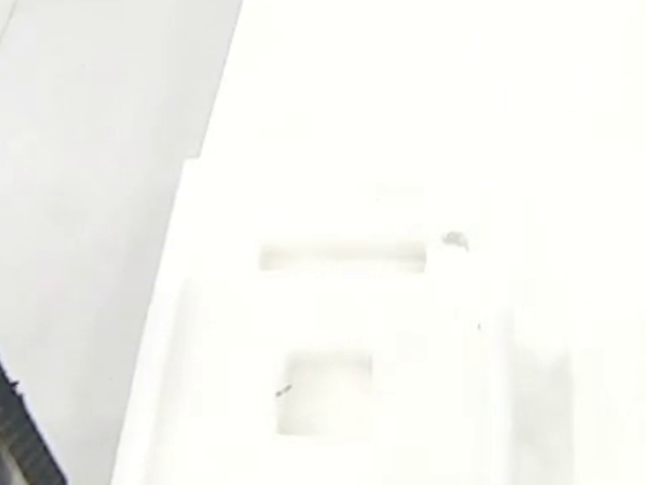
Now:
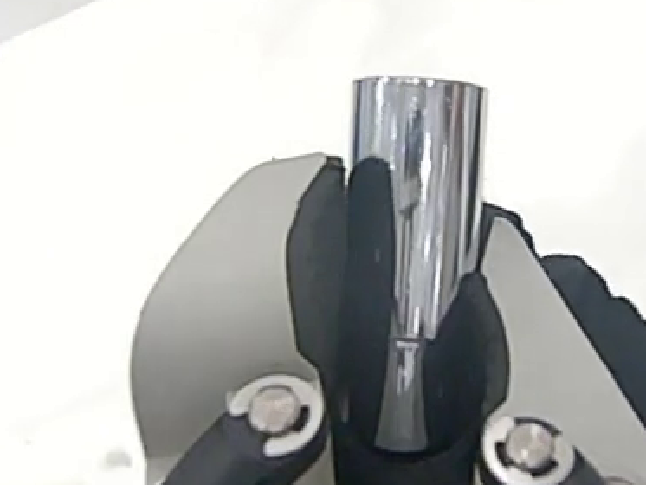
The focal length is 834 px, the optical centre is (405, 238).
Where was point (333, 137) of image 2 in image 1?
[640, 52]
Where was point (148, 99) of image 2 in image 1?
out of view
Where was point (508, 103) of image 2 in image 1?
out of view
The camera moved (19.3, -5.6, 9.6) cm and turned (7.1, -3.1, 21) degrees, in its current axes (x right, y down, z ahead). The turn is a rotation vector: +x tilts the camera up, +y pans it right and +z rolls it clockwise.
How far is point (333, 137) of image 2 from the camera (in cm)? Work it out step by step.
In image 1: (640, 52)
Lens distortion: small
Without the rotation = (640, 52) rotated by (-7.1, 3.1, -21) degrees = (618, 75)
Parallax in x = 618 − 333 = 285 px
Pixels from centre = 618 − 405 = 213 px
Depth = (focal length × move right − pixels from centre × move ahead) ÷ parallax = (834 × 19.3 − 213 × 9.6) ÷ 285 = (16096.2 − 2044.8) ÷ 285 = 14051.4 ÷ 285 = 49.3 cm
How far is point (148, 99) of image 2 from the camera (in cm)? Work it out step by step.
In image 1: out of view, so can't triangulate
Depth ≈ 56.4 cm
